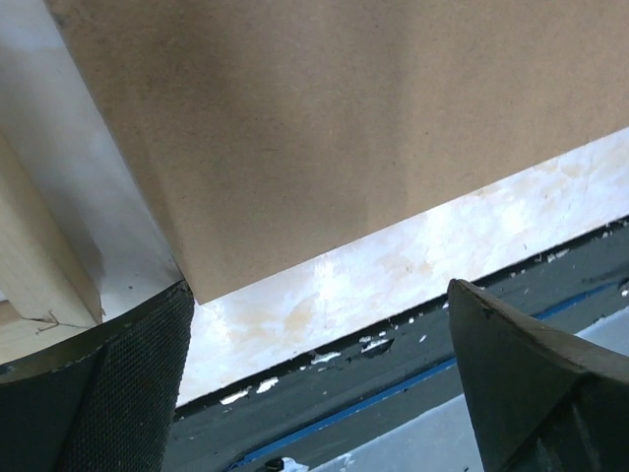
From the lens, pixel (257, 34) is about 11 cm away.
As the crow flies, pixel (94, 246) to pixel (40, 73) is 5 cm.
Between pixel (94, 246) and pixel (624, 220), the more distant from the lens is pixel (624, 220).
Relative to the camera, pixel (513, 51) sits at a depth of 15 cm.
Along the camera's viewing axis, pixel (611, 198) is 24 cm out.
